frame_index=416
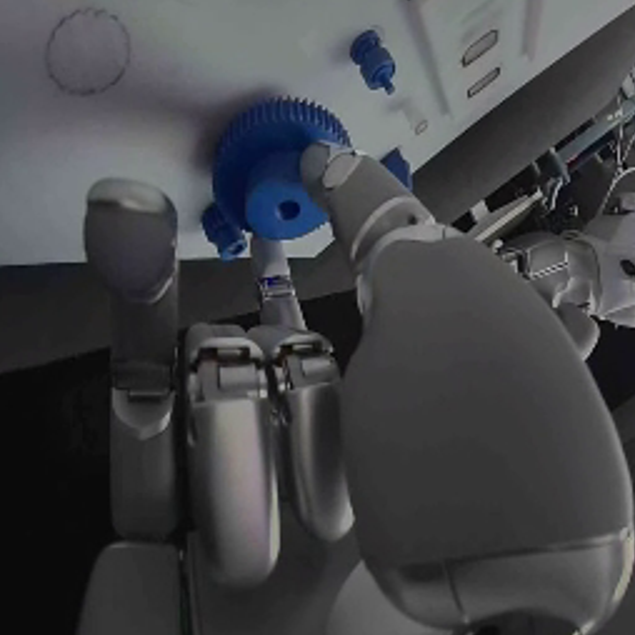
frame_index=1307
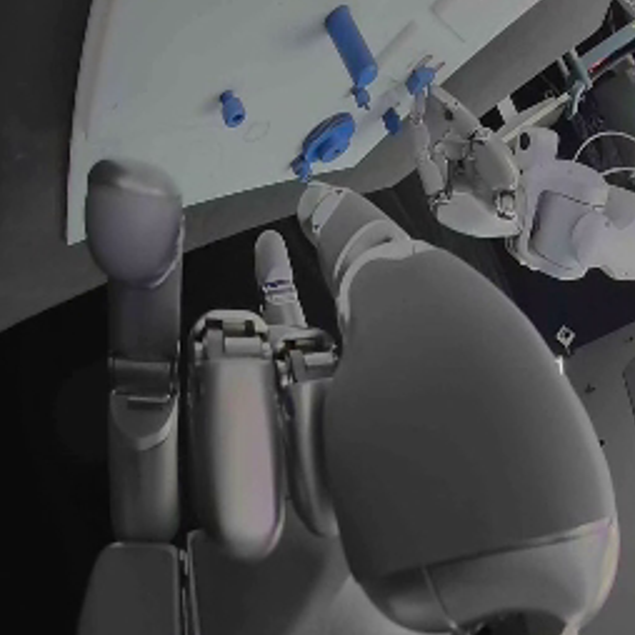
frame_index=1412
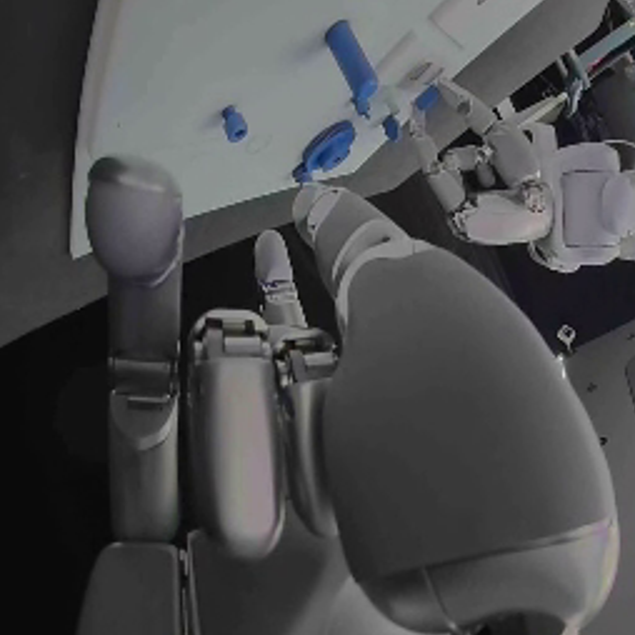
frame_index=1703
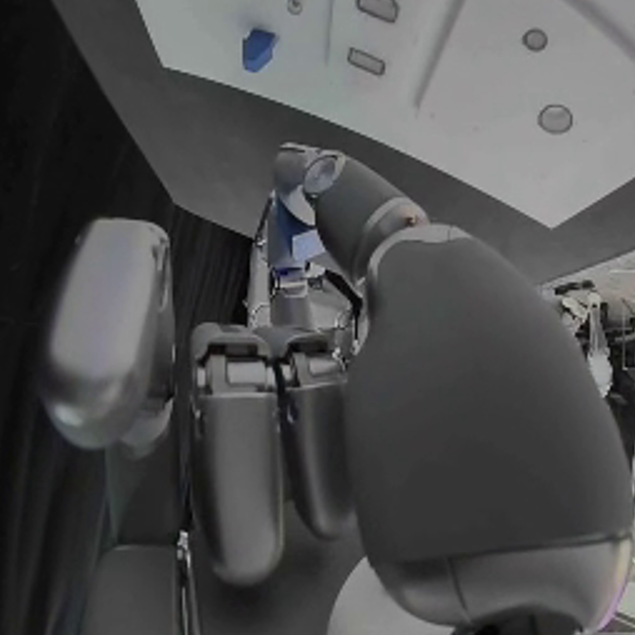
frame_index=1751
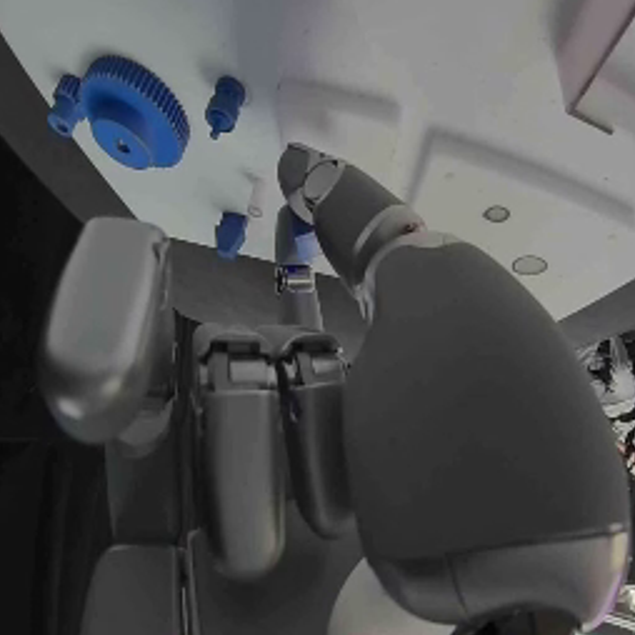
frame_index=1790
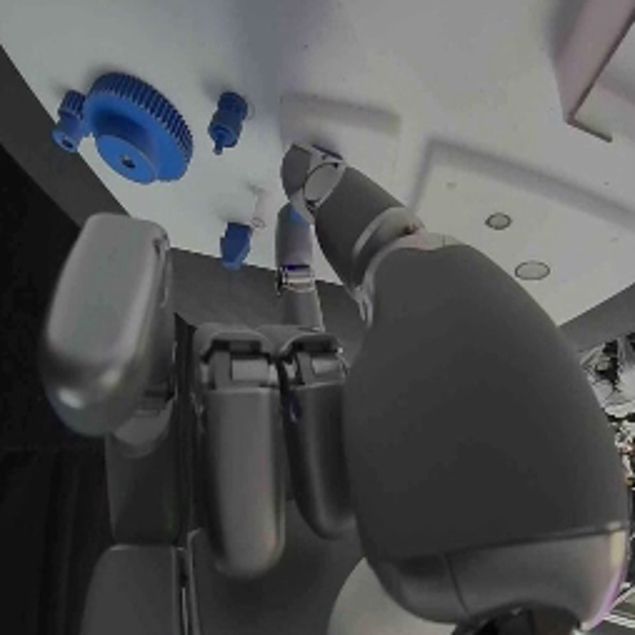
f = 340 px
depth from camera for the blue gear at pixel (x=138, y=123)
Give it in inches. about 5.5 in
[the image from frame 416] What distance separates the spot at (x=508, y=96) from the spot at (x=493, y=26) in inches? about 4.4 in
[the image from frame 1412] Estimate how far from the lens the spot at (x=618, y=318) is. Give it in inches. about 82.9 in
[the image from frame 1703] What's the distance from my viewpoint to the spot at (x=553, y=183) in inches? about 8.1 in
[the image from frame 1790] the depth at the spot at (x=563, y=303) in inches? about 7.9 in
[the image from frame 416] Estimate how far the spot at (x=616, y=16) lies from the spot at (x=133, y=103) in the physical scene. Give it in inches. about 13.3 in
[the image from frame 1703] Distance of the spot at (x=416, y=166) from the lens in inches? about 10.6 in
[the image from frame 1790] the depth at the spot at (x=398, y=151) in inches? about 5.3 in
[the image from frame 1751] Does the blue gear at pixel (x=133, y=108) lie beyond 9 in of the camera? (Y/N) N
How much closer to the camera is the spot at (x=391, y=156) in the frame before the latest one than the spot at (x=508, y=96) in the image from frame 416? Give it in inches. 3.1 in
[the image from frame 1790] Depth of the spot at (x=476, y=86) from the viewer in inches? about 3.8 in
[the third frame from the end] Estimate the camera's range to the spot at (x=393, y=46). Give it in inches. about 6.7 in
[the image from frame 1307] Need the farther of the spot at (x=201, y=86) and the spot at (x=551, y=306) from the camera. the spot at (x=551, y=306)
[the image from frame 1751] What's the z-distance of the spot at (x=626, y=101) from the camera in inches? about 2.8 in
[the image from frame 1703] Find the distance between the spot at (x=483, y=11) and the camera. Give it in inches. about 4.9 in
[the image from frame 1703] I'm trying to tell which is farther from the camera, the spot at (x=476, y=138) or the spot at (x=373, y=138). the spot at (x=373, y=138)
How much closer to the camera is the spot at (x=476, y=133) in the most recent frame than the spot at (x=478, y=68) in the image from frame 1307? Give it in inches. 10.4 in
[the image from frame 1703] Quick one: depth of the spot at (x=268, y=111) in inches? about 11.1 in
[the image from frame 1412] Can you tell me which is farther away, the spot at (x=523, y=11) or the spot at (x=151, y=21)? the spot at (x=523, y=11)
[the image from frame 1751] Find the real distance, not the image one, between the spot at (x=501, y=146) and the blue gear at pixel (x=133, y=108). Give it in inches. about 6.6 in
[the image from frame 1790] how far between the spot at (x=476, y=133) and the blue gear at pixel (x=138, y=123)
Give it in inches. about 6.0 in
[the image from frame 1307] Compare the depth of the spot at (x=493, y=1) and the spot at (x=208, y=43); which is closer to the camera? the spot at (x=208, y=43)
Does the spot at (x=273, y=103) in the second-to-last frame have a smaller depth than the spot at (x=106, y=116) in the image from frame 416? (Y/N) N
